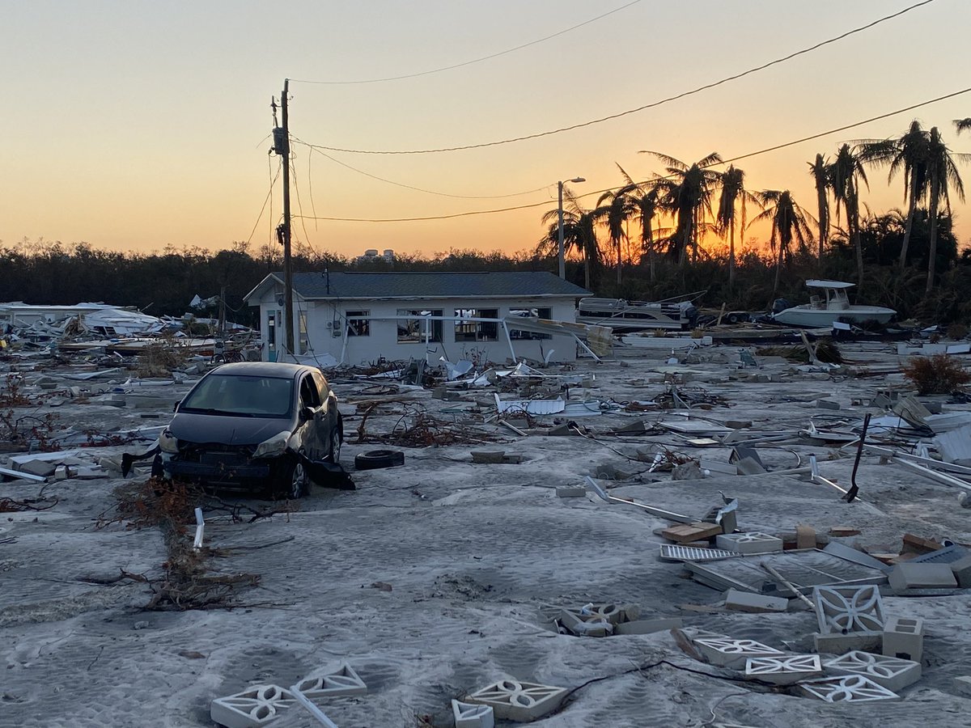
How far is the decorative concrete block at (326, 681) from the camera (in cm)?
471.5
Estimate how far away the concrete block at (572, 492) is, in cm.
1014.8
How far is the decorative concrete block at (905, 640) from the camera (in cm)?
515.2
